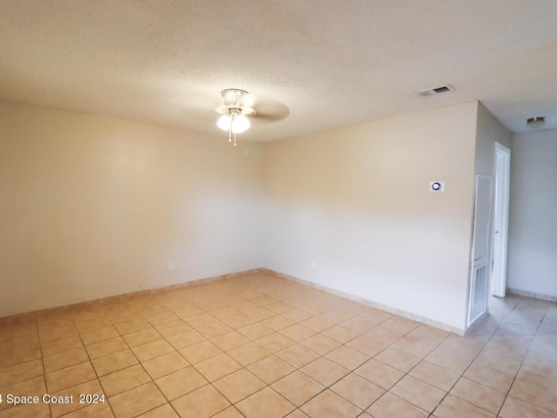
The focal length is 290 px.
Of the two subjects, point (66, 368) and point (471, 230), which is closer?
point (66, 368)

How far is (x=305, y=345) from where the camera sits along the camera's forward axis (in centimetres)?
276

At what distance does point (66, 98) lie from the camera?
295cm

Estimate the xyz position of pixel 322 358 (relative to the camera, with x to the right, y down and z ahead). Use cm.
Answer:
(39, 132, 252)

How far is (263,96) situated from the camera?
9.22 feet

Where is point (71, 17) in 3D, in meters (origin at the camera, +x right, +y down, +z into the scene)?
(-1.16, -1.07, 1.61)

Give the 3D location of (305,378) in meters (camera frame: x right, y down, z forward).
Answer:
(0.21, 1.32, 2.25)

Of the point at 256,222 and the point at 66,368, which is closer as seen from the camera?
the point at 66,368

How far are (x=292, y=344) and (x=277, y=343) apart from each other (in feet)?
0.47

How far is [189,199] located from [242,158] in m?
1.22

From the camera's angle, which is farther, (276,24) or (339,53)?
(339,53)

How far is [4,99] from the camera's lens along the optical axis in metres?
3.00

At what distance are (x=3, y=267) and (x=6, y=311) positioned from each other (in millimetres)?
482

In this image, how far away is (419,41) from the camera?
1788mm

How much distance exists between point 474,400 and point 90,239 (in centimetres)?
415

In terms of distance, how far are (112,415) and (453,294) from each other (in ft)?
10.4

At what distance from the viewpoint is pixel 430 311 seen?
321 centimetres

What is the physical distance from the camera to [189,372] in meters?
2.29

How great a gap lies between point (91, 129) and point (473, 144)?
4317 mm

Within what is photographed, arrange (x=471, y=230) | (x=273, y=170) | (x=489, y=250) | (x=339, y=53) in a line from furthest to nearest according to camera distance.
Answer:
(x=273, y=170), (x=489, y=250), (x=471, y=230), (x=339, y=53)

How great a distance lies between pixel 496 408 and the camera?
6.38ft

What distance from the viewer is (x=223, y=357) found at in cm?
251

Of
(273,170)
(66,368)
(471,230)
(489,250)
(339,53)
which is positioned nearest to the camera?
(339,53)
